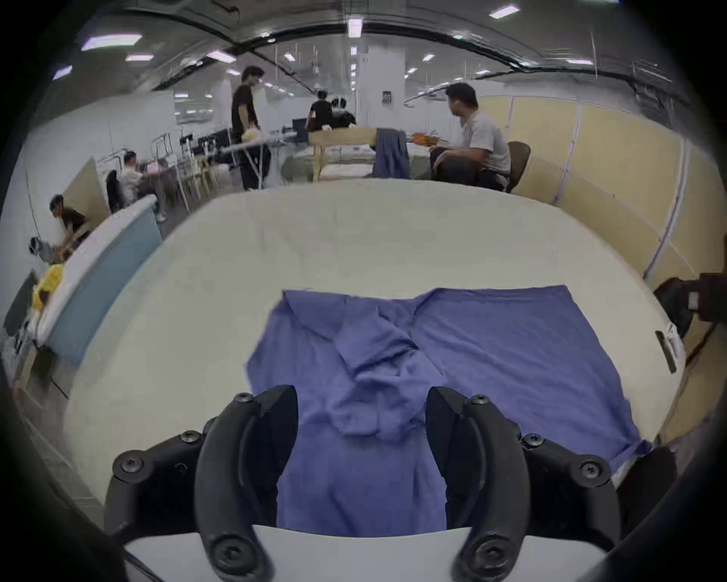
Is point <515, 179> further away from the camera than point <269, 206>? True or false?
Answer: true
what depth is point <481, 273> at
Roughly is fine.
Answer: 0.39m
Which is closer to where the photo was taken from, point <484, 355> or point <238, 391>?
Answer: point <238, 391>
How far away does point <241, 379> sit from the point where this was shot? Roughly is fine.
Answer: 0.23m
From the camera's point of view, is point <251, 252> more than 0.2m away? True or false?
Answer: true
